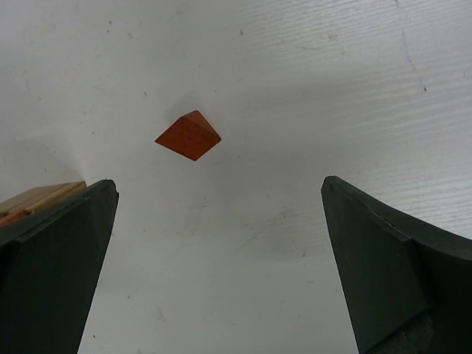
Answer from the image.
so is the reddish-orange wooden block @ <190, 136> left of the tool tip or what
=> yep
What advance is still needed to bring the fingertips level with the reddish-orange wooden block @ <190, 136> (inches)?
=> 3.3 inches
